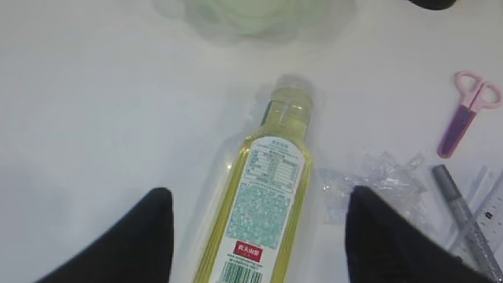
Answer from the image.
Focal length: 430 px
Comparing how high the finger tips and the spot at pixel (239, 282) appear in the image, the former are higher.
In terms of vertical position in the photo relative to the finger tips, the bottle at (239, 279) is further down.
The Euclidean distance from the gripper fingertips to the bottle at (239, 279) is 173 millimeters.
